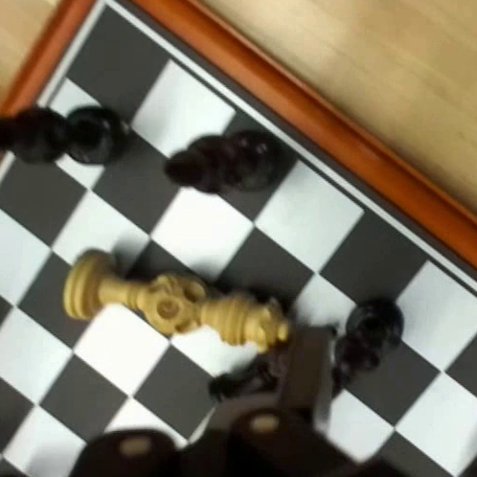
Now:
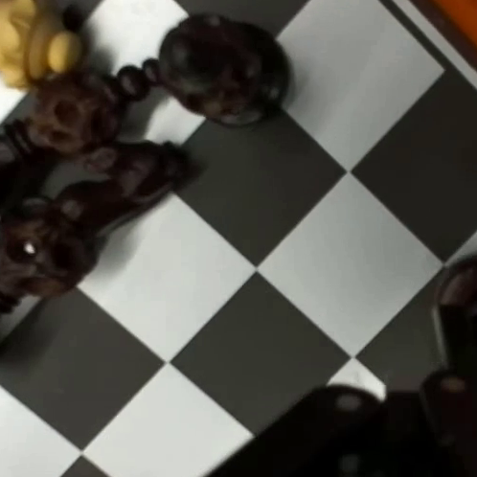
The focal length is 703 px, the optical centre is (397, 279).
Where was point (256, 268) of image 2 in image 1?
[394, 428]
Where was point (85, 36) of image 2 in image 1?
[292, 314]
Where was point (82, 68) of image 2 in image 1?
[293, 331]
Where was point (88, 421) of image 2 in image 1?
out of view
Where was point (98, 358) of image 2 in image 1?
out of view
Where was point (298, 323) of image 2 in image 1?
[422, 459]
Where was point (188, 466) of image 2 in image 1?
out of view
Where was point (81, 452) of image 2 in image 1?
out of view
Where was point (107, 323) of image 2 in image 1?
hidden
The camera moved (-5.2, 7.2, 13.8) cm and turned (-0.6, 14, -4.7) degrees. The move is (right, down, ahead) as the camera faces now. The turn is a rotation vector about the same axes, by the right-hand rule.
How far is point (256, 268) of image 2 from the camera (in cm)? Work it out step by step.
Same point in image 1: (394, 428)
Lens distortion: small
Corrected for the turn = (394, 428) rotated by (0.6, -14, 4.7) degrees = (206, 417)
Disparity in y = 417 - 268 = 149 px
Pixels from centre = 417 - 279 = 138 px
Depth = (focal length * move down - pixels from centre * move ahead) / disparity = (703 * 7.2 - 138 * 13.8) / 149 = (5061.6 - 1904.4) / 149 = 3157.2 / 149 = 21.2 cm
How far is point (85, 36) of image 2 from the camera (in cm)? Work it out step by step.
Same point in image 1: (292, 314)
Lens distortion: small
Corrected for the turn = (292, 314) rotated by (0.6, -14, 4.7) degrees = (104, 292)
Disparity in y = 292 - 36 = 256 px
Pixels from centre = 292 - 279 = 13 px
Depth = (focal length * move down - pixels from centre * move ahead) / disparity = (703 * 7.2 - 13 * 13.8) / 256 = (5061.6 - 179.4) / 256 = 4882.2 / 256 = 19.1 cm
